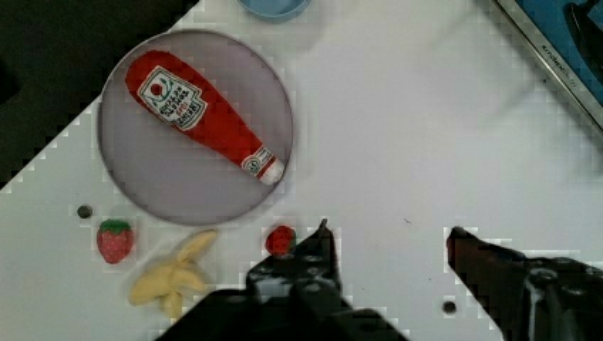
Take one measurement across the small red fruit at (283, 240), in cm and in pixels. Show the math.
True size ≈ 3.7 cm
Edges: (266, 240), (295, 240)
Size in pixels = 295 - 266 = 29 px
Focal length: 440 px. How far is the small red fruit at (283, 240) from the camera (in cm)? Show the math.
Distance = focal length * true size / size in pixels = 440 * 3.7 / 29 = 56.1 cm
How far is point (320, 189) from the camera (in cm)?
58.9
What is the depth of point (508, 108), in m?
0.591
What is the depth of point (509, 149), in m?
0.591
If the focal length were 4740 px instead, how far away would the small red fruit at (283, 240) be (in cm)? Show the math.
Distance = focal length * true size / size in pixels = 4740 * 3.7 / 29 = 604.8 cm
